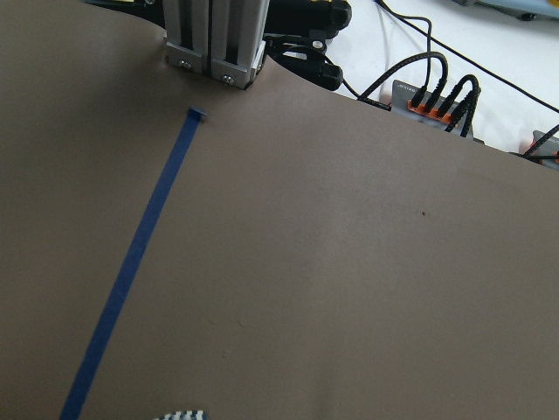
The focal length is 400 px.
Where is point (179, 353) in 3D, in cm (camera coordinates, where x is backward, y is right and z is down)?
(-24.4, -6.1, 8.8)

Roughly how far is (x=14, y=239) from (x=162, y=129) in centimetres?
11.8

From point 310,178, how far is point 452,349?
0.155m

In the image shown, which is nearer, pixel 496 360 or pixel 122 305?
pixel 122 305

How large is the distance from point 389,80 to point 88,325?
0.390 meters

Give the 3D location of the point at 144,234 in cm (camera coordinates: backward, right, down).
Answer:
(-26.4, -8.9, 1.7)

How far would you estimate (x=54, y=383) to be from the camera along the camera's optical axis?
0.227 metres

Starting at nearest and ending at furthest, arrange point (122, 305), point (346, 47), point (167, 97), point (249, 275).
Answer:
1. point (122, 305)
2. point (249, 275)
3. point (167, 97)
4. point (346, 47)

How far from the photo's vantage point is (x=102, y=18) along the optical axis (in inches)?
12.22

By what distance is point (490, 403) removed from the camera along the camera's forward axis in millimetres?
271

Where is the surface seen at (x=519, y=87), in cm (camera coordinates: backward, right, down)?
(-49.8, 29.5, -14.9)

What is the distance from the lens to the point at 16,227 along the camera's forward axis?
250 millimetres

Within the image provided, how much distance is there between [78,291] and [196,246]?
7.6 cm

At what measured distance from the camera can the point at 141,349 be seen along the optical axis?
24.1 cm

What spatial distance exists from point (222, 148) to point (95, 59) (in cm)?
11.5

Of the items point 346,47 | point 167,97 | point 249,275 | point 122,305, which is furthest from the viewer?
point 346,47

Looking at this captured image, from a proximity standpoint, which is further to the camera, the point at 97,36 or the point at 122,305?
the point at 97,36

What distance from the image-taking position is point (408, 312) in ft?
0.922

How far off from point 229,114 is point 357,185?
0.111 meters

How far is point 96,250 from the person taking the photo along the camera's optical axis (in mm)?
255

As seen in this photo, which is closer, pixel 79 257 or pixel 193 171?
pixel 79 257

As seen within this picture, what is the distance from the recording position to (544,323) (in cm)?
29.8

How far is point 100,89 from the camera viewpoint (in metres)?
0.291
